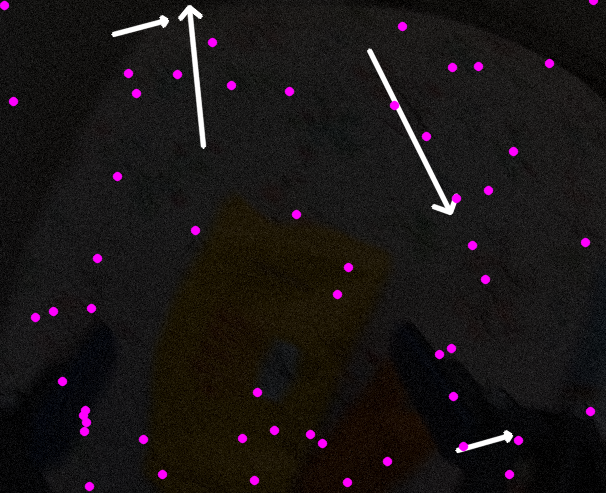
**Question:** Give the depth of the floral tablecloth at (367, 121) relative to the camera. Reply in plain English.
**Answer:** Estimated at 17.1cm.

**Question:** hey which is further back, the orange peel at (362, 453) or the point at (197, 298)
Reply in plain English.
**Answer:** The point at (197, 298), by depth.

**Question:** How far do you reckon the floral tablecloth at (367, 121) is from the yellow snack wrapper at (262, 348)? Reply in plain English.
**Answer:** Around 12.5cm, point to point.

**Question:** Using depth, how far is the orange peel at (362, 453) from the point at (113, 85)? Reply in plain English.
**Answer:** 24.4cm

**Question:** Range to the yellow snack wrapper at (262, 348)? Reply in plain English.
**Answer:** Somewhere near 12.4cm.

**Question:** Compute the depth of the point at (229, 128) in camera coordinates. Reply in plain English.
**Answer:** Looks like 16.9cm.

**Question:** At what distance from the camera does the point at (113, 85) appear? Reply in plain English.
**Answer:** Roughly 18.1cm.

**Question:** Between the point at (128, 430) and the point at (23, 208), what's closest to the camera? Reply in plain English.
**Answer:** The point at (128, 430) sits closer.

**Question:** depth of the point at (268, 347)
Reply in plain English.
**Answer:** 12.4cm or so.

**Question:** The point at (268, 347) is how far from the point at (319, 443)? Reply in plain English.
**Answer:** I'd say 4.8cm.

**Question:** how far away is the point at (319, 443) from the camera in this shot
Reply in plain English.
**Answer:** 12.4cm.

